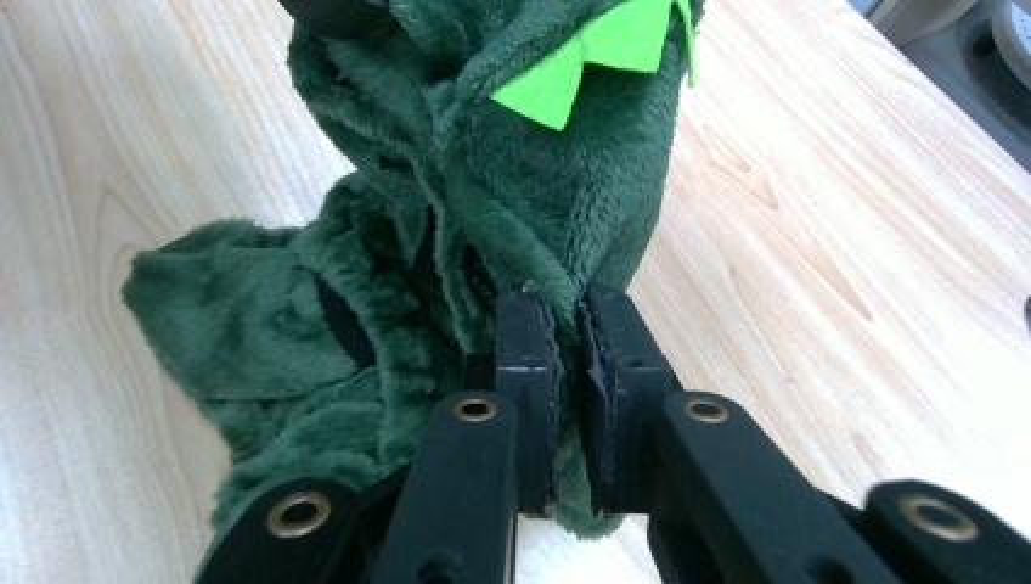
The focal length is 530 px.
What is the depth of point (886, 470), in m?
0.23
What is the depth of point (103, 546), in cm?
16.5
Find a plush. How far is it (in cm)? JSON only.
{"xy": [312, 322], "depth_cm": 18.3}
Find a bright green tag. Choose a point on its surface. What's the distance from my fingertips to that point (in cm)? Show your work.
Where the fingertips would meet: pixel (556, 322), depth ≈ 11.2 cm
Bright green tag: pixel (616, 42), depth ≈ 8.4 cm
Forward = object depth - fingertip depth = 8.4 - 11.2 = -2.8 cm
Right of the fingertips ≈ 0.7 cm
Down from the fingertips ≈ -4.6 cm
Distance = sqrt(forward^2 + right^2 + down^2) = sqrt((-2.8)^2 + 0.7^2 + (-4.6)^2) = 5.4 cm
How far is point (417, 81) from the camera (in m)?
0.10
